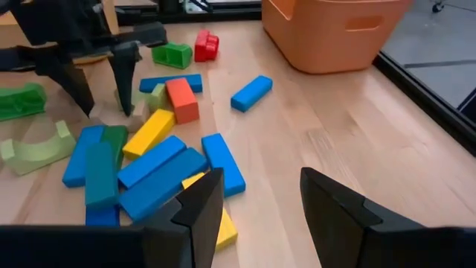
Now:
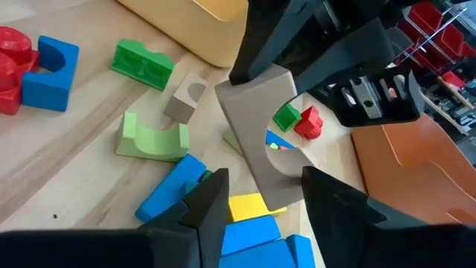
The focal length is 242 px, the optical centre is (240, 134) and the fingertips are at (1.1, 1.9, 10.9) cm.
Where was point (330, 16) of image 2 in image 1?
out of view
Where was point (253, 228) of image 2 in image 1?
[159, 152]
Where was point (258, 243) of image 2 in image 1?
[166, 159]
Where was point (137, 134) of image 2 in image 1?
[19, 152]
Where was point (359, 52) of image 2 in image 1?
out of view
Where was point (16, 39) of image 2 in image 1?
out of view
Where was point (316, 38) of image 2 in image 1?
out of view
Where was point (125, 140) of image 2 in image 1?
[9, 161]
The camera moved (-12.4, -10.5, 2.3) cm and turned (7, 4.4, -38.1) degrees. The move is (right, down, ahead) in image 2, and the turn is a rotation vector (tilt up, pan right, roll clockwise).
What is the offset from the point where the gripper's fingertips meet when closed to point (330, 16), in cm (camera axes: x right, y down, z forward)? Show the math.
In image 1: out of view, so can't triangulate
Estimated depth: about 14.0 cm
Right of the camera = (x - centre x) * depth / focal length = (330 - 240) * 14.0 / 242 = 5.2 cm
Down from the camera = (y - centre y) * depth / focal length = (16 - 134) * 14.0 / 242 = -6.8 cm
From the fingertips = (right, down, depth) - fingertips = (5.2, -6.8, 14.0) - (1.1, 1.9, 10.9) = (4.1, -8.7, 3.1) cm
Between the fingers? no
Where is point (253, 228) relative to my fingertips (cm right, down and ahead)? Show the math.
In image 1: (159, 152)
Lens distortion: small
With the camera's turn undone = (159, 152) rotated by (-7, -4.4, 38.1) degrees = (136, 119)
Parallax in x = 136 - 253 = -117 px
Pixels from centre = 136 - 240 = -104 px
Depth = (focal length * move right - pixels from centre * move ahead) / parallax = (242 * (-12.4) - (-104) * 2.3) / (-117) = (-3000.8 - (-239.2)) / (-117) = -2761.6 / (-117) = 23.6 cm
Right of the camera = (x - centre x) * depth / focal length = (253 - 240) * 23.6 / 242 = 1.3 cm
Down from the camera = (y - centre y) * depth / focal length = (228 - 134) * 23.6 / 242 = 9.2 cm
From the fingertips = (right, down, depth) - fingertips = (1.3, 9.2, 23.6) - (1.1, 1.9, 10.9) = (0.2, 7.3, 12.7) cm
Between the fingers? no
